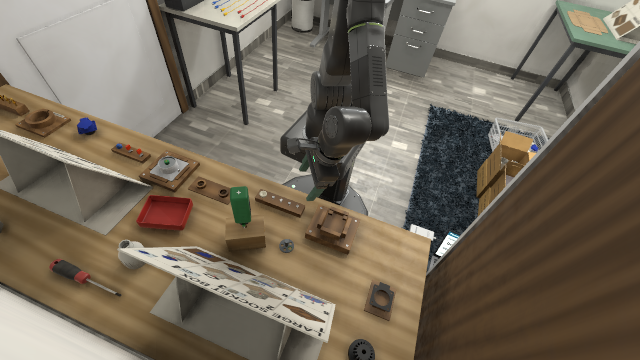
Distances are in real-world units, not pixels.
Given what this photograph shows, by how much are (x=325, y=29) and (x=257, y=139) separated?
1.905 metres

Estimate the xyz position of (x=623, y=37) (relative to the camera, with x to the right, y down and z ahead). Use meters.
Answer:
(2.265, -1.064, 2.225)

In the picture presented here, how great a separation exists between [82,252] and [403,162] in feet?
6.375

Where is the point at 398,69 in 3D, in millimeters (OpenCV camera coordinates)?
(799, -1125, 3035)

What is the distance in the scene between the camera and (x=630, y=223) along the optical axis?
1.149 ft

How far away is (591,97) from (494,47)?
319.0 cm

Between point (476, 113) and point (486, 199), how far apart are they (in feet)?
3.793

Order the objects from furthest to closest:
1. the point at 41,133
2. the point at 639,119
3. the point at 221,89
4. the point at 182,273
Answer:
1. the point at 221,89
2. the point at 41,133
3. the point at 182,273
4. the point at 639,119

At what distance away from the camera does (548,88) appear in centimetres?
316.7

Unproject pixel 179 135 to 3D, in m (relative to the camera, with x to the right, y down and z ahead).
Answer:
(-1.036, -0.328, 2.198)

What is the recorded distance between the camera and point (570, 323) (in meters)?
0.385

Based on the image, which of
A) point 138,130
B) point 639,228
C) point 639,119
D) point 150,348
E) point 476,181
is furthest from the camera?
point 476,181

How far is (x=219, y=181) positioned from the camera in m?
1.012

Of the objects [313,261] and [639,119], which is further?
[313,261]

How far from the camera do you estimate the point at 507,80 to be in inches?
125.70

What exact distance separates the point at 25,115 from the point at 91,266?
0.766m

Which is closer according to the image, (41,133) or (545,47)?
(41,133)

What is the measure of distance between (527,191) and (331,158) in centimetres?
40.2

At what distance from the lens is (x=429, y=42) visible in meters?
2.753

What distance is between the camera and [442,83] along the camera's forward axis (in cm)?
302.5

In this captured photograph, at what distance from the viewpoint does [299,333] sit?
0.733 m

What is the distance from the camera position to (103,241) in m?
0.838
